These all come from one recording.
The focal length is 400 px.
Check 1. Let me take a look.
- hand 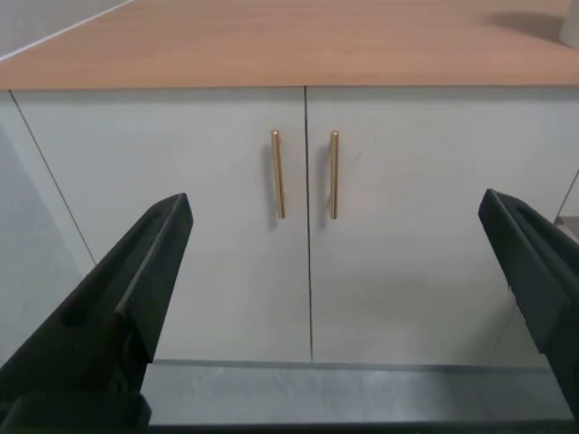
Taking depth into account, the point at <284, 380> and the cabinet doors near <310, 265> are 17.0 in apart.
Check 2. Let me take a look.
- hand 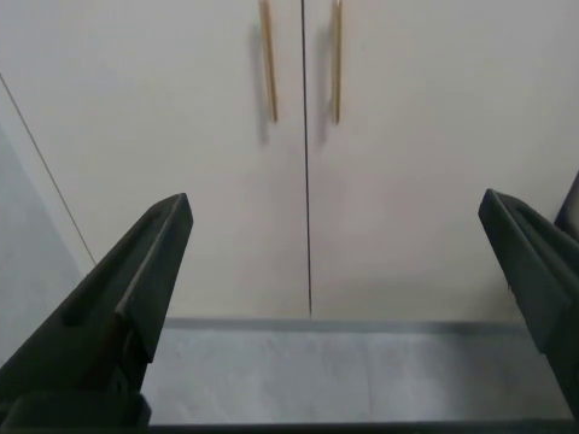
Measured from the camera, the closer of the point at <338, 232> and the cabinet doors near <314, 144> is the cabinet doors near <314, 144>.
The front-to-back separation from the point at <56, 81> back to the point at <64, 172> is 3.6 in.
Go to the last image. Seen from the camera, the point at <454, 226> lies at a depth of 24.9 in.
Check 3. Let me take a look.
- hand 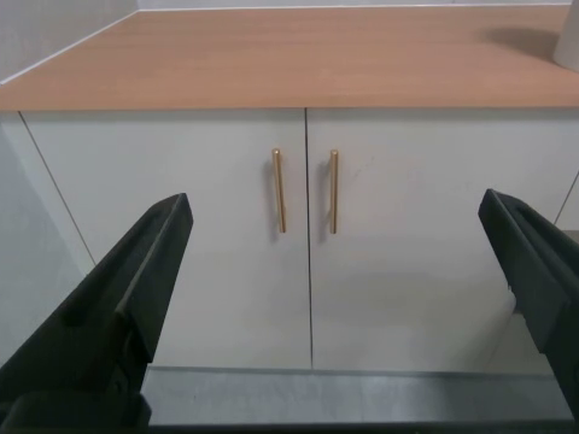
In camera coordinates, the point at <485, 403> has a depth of 37.4 in.
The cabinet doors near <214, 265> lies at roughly 28.2 in from the camera.
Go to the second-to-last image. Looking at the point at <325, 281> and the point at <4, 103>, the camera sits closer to the point at <4, 103>.
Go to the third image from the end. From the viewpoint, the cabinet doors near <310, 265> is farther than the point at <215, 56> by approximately 6.1 in.
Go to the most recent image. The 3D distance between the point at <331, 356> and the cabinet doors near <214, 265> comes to 14.5 in.
